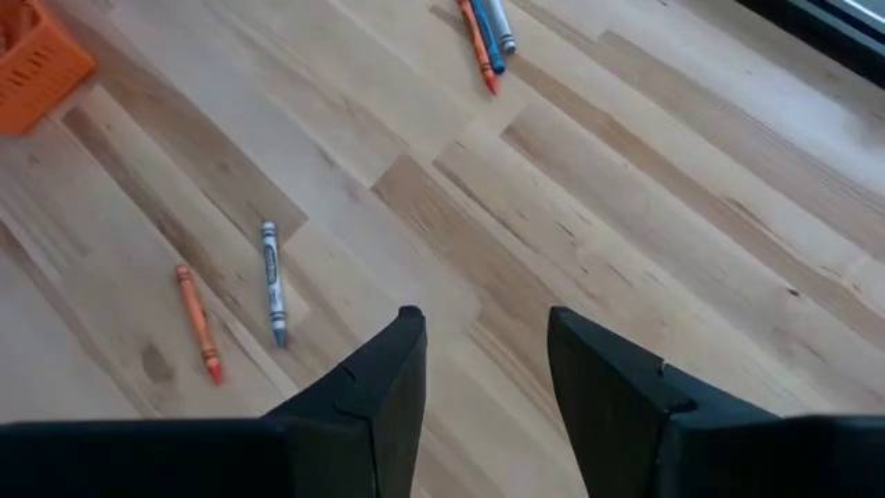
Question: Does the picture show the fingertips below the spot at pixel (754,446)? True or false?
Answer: False

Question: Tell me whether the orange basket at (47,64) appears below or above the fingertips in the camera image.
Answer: Above

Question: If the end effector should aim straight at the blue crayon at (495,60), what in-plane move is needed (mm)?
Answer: Right: 21 mm / up: 71 mm

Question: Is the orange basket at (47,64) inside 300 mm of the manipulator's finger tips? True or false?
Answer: False

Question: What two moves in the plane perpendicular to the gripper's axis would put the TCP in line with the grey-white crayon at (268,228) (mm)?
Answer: Left: 143 mm / down: 43 mm

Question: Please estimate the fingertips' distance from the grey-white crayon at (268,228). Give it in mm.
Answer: Approximately 258 mm

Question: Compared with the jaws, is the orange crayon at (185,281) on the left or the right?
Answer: Left

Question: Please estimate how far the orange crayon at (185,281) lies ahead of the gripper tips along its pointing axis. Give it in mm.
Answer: Approximately 202 mm

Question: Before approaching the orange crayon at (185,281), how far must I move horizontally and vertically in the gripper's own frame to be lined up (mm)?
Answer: Left: 207 mm / down: 81 mm

